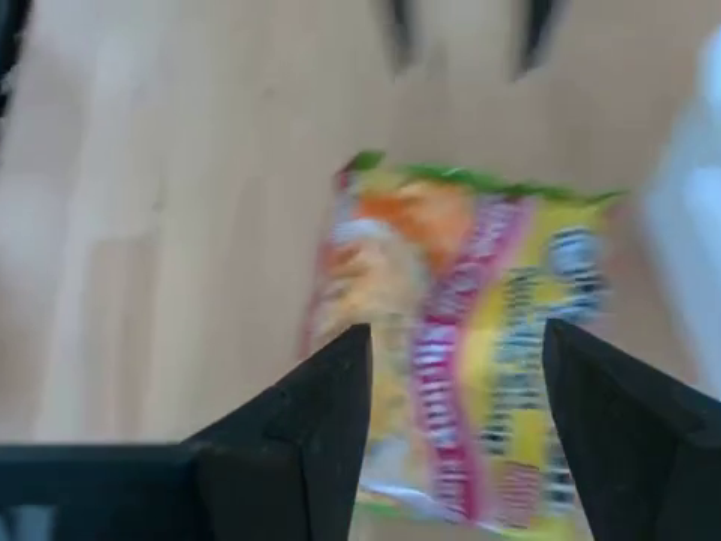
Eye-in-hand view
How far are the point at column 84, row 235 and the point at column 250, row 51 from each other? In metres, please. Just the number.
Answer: 0.121
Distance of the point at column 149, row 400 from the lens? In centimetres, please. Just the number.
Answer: 20.8
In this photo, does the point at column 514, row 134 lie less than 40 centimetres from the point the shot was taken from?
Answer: yes
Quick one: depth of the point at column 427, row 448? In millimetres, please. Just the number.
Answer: 162
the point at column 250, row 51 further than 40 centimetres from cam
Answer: no
